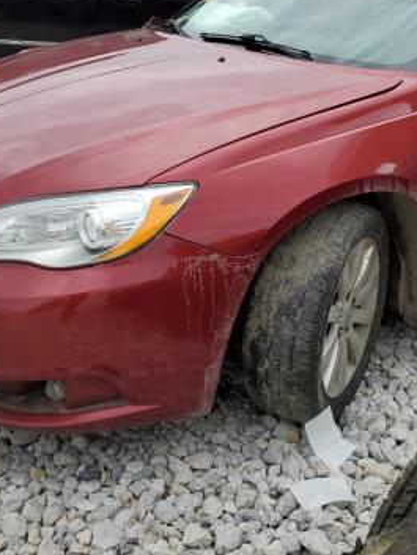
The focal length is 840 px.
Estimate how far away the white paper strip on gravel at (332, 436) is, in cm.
253.9
